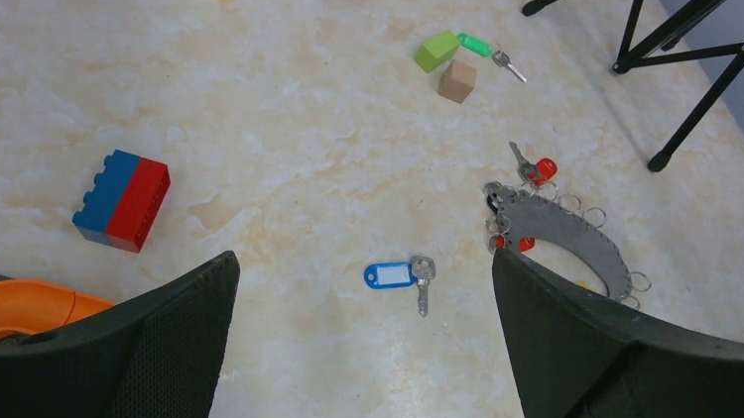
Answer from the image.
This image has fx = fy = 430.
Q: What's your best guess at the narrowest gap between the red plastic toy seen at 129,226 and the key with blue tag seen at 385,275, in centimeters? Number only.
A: 17
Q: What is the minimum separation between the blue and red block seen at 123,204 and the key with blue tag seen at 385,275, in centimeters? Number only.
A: 17
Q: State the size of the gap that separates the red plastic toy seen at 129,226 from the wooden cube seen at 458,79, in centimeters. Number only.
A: 29
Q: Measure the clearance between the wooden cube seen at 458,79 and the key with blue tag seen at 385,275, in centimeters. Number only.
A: 20
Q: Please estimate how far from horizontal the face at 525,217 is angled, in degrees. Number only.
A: 3
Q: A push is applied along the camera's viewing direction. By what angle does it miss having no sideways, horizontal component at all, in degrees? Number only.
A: 30
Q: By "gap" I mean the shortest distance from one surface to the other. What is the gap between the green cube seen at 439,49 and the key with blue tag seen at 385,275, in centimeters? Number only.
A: 23
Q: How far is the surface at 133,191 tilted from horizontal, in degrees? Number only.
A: 2
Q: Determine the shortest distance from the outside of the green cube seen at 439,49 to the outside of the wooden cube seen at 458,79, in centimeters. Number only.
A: 1
